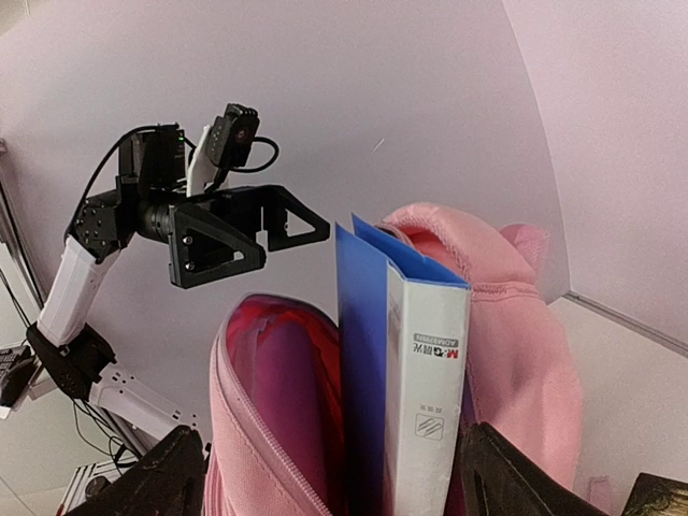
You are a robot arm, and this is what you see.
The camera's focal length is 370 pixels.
I need to know which of the spot at (155,219) and the spot at (616,399) is farther from the camera. Reply in plain English. Answer: The spot at (616,399), by depth.
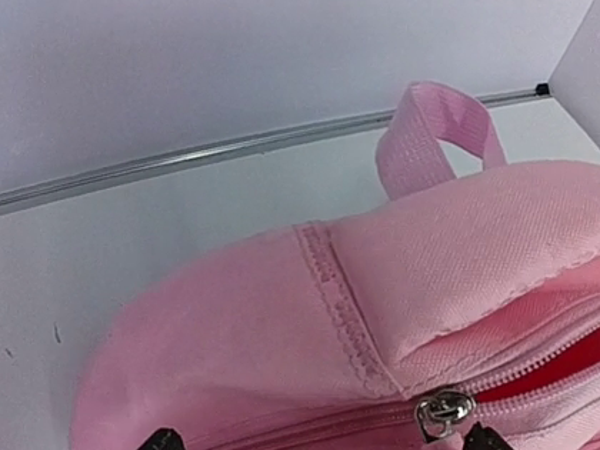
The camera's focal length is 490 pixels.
I need to know which of the spot at (346,127) and the spot at (69,309) is farther from the camera. Reply in plain English. Answer: The spot at (346,127), by depth.
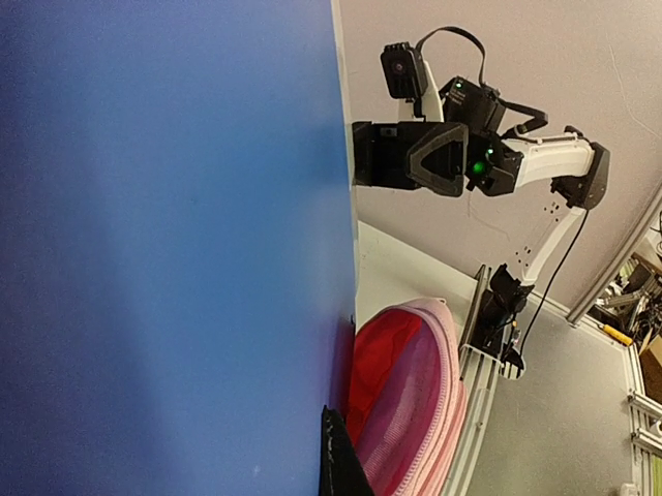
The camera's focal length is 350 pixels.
I need to know which of the spot at (400,140) and the spot at (476,25) is farther from the camera. Reply in plain English. Answer: The spot at (476,25), by depth.
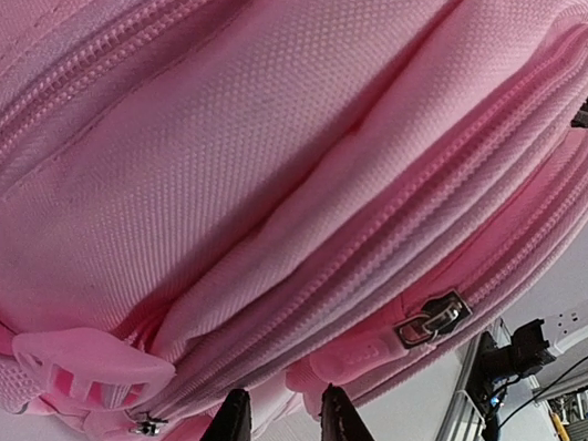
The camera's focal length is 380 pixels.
I need to know which of the spot at (474,377) and the spot at (218,423) is farther from the camera. Reply in plain English. Answer: The spot at (474,377), by depth.
